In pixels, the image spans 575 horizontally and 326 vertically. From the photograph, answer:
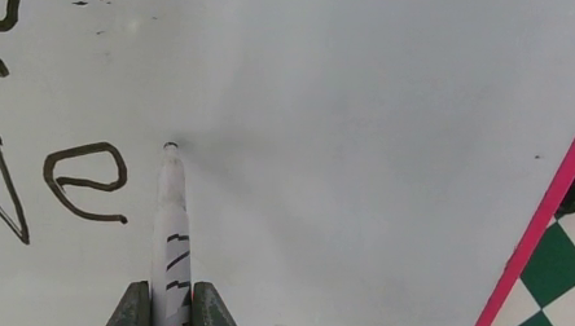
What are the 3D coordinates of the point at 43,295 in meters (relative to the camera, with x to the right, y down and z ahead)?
(-0.105, 0.057, 0.223)

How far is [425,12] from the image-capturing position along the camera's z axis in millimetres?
161

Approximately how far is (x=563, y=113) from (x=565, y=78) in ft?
0.042

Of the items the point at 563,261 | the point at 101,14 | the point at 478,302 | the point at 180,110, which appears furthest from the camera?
the point at 563,261

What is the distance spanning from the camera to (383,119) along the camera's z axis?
182 millimetres

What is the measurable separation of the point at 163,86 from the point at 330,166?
0.201ft

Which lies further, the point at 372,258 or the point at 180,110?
the point at 372,258

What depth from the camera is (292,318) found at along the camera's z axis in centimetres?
24.3

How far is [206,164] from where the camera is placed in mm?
186

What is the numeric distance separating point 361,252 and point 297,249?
25 mm

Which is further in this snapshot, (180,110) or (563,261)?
(563,261)

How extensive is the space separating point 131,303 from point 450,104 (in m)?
0.115

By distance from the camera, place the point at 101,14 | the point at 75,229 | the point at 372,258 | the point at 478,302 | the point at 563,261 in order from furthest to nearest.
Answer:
the point at 563,261
the point at 478,302
the point at 372,258
the point at 75,229
the point at 101,14

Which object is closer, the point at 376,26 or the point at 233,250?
the point at 376,26

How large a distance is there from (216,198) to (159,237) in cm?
5.5

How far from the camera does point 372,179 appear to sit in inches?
7.73

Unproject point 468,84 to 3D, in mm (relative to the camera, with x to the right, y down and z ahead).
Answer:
(51, -22, 177)

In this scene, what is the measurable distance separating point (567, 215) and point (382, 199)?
0.660ft

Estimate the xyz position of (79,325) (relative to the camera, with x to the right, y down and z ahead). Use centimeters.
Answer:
(-9.4, 7.4, 23.8)

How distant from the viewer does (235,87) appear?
16.9 cm

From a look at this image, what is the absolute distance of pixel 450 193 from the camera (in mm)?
203

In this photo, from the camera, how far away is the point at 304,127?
18.0 cm

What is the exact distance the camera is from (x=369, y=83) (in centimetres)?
17.3
